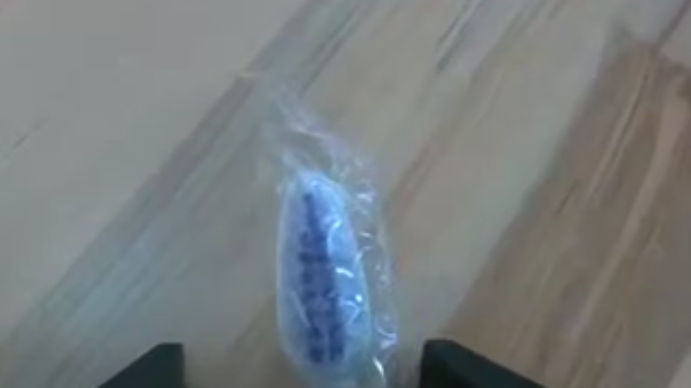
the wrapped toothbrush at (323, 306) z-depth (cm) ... 9.7
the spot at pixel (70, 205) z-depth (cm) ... 11.1
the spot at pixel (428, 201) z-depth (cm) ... 12.2
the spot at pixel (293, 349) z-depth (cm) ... 10.1
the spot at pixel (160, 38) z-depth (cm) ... 12.3
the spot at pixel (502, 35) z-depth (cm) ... 13.3
